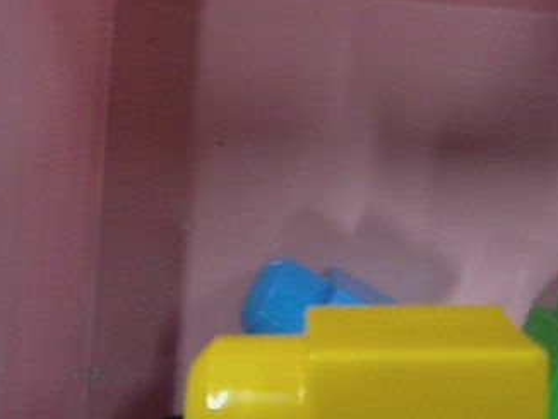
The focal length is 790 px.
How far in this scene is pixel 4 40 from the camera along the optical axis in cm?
15.8

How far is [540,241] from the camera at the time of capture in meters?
0.259

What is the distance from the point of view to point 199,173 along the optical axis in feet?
0.826

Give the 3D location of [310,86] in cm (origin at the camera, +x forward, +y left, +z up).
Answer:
(24.8, -1.0, 3.9)

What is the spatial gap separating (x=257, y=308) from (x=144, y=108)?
72 mm

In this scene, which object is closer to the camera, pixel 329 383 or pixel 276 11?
pixel 329 383

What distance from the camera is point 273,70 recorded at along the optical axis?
24.7cm

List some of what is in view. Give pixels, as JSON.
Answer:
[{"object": "blue brick", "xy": [296, 295]}]

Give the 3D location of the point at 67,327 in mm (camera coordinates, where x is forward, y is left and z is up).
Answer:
(241, 63, -35)

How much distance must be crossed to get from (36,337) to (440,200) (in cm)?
12.9

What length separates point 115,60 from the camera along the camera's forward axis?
0.804 ft

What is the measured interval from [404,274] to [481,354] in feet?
0.414

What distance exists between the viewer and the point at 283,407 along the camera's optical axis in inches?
5.62

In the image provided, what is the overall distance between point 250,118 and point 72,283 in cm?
7.3

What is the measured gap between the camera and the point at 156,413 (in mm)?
264

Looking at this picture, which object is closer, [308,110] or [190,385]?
[190,385]

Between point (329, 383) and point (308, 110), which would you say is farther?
point (308, 110)

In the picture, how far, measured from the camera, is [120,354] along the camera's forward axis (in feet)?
0.856
